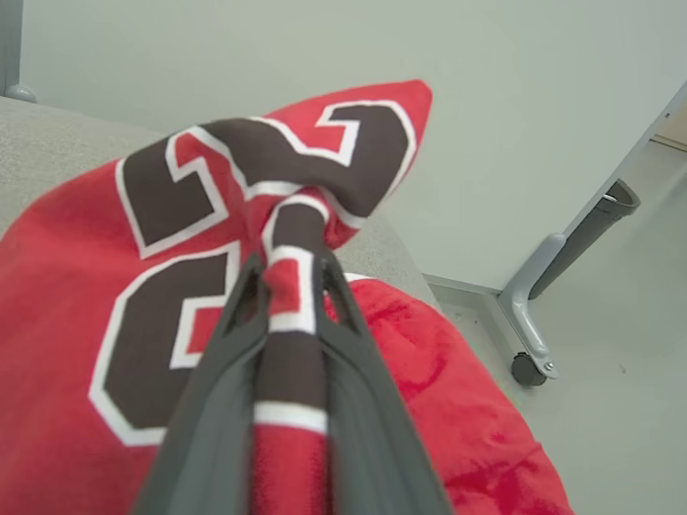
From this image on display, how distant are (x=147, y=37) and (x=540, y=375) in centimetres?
92.9

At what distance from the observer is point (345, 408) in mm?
67

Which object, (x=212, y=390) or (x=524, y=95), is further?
(x=524, y=95)

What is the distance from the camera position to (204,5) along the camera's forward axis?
1.996 ft

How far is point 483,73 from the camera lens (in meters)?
0.772

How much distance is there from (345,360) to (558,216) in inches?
40.97

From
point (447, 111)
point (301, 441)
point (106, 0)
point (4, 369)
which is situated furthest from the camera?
point (447, 111)

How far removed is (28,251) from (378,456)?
114 mm

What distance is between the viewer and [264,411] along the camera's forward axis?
0.068m

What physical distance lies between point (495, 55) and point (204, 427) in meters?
0.807

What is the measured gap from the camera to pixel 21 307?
0.377 feet

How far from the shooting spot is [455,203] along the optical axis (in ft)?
3.079

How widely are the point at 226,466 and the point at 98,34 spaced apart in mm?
701

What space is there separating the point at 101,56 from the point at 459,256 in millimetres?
754

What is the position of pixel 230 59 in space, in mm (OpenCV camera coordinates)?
(-157, -282, 664)

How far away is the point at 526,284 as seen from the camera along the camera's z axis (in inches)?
42.93

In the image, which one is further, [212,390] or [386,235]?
[386,235]

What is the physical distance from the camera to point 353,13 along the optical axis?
664mm

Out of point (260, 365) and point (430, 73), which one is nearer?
point (260, 365)

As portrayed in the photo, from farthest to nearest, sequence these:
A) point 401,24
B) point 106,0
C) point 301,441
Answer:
point 401,24, point 106,0, point 301,441

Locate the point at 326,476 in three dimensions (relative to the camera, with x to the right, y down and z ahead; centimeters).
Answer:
(-0.2, 2.9, 6.6)

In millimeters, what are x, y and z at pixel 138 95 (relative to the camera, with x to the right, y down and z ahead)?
(-296, -237, 667)

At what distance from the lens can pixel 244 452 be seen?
64 mm
